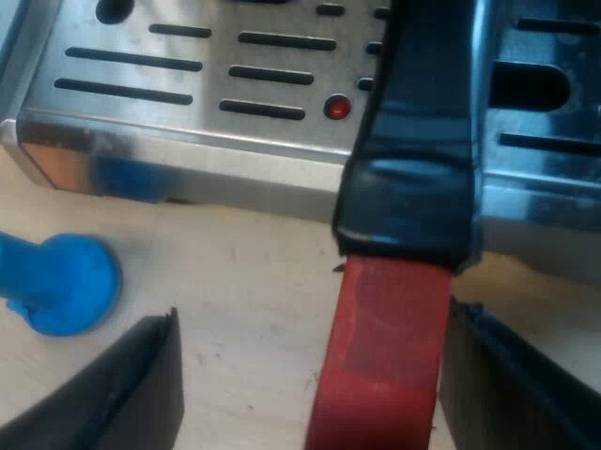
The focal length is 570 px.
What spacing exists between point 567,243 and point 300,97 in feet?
0.382

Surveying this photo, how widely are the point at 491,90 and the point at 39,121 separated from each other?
0.194 metres

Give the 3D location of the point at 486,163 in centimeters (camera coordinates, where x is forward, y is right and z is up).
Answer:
(21.0, 6.5, 2.6)

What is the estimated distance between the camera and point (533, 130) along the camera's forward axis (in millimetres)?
210

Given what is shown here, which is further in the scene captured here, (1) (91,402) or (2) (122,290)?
(2) (122,290)

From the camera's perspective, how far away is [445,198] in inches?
4.22

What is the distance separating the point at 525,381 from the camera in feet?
0.281

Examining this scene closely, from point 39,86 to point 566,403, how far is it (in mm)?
260

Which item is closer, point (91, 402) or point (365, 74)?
point (91, 402)

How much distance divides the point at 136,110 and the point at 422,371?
192 mm

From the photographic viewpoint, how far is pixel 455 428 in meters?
0.113

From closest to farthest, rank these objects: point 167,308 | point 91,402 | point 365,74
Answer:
point 91,402 → point 365,74 → point 167,308

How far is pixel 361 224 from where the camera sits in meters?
0.108

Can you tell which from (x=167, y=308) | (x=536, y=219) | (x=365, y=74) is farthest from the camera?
(x=167, y=308)

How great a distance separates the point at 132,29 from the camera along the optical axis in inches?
10.23

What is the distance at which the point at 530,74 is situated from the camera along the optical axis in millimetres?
219

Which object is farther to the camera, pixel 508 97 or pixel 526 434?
pixel 508 97

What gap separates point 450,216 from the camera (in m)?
0.106

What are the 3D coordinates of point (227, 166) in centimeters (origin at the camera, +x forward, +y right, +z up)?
(23.3, -3.3, 2.8)

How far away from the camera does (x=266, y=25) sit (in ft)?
0.806

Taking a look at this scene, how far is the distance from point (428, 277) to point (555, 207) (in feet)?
0.392

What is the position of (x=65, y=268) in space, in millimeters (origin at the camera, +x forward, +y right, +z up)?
(272, -115, -16)

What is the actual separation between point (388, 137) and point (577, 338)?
168 mm
